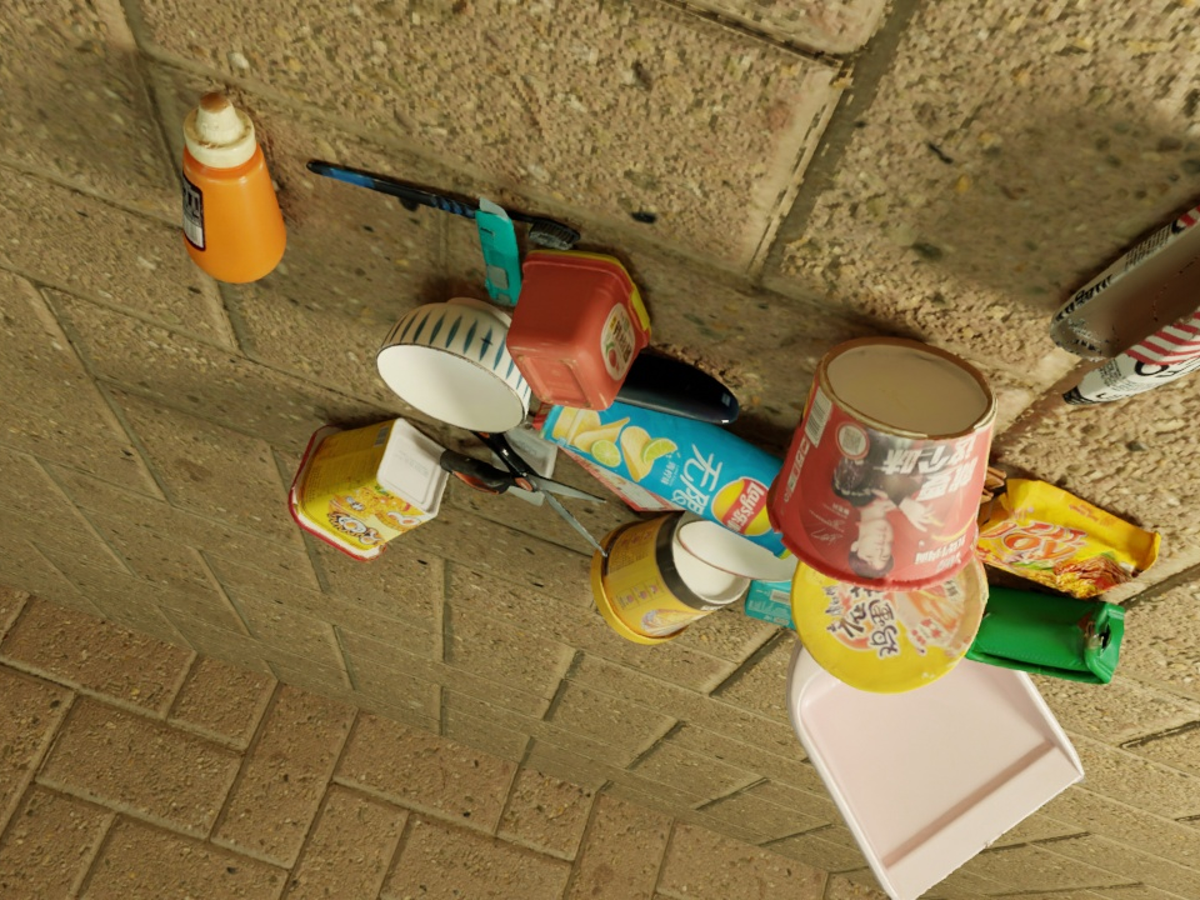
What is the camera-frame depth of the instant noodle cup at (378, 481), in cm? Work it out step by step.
Opposite edges: (290, 488), (445, 488)
Physical span parallel to the image plane ≈ 15.0 cm
Span in pixels = 445 - 290 = 155 px
Focal length ≈ 1150 px
Distance = focal length · physical span / span in pixels = 1150 · 15.0 / 155 = 111.3 cm
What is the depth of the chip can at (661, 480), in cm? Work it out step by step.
Opposite edges: (543, 425), (767, 497)
Physical span parallel to the image plane ≈ 17.7 cm
Span in pixels = √((767 - 543)² + (497 - 425)²) = 235 px
Distance = focal length · physical span / span in pixels = 1150 · 17.7 / 235 = 86.6 cm
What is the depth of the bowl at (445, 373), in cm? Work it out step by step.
Opposite edges: (378, 374), (521, 374)
Physical span parallel to the image plane ≈ 10.6 cm
Span in pixels = 521 - 378 = 143 px
Distance = focal length · physical span / span in pixels = 1150 · 10.6 / 143 = 85.2 cm
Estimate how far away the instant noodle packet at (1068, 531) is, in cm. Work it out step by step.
Opposite edges: (981, 506), (1148, 568)
Physical span parallel to the image plane ≈ 13.3 cm
Span in pixels = √((1148 - 981)² + (568 - 506)²) = 178 px
Distance = focal length · physical span / span in pixels = 1150 · 13.3 / 178 = 85.9 cm
